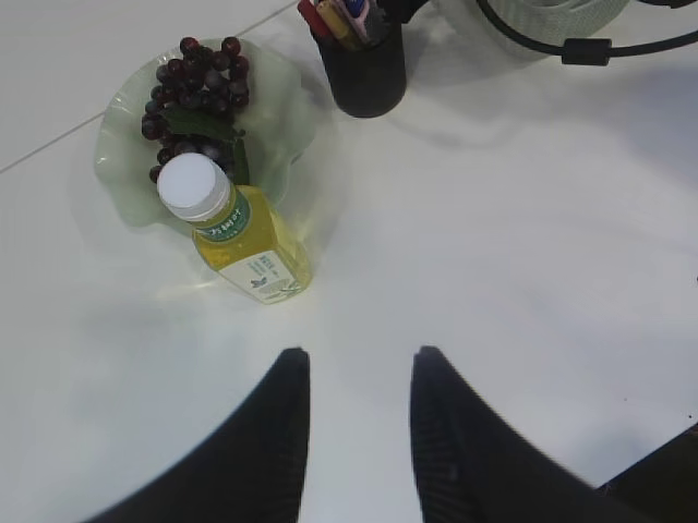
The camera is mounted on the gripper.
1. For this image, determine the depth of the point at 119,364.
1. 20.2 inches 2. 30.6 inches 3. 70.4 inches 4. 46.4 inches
1
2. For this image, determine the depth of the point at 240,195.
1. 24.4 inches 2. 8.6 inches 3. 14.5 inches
3
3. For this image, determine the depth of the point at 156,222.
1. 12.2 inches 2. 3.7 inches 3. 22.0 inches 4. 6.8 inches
3
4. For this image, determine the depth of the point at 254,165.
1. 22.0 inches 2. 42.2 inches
1
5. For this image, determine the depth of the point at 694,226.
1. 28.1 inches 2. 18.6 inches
2
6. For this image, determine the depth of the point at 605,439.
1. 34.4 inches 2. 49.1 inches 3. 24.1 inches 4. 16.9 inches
4
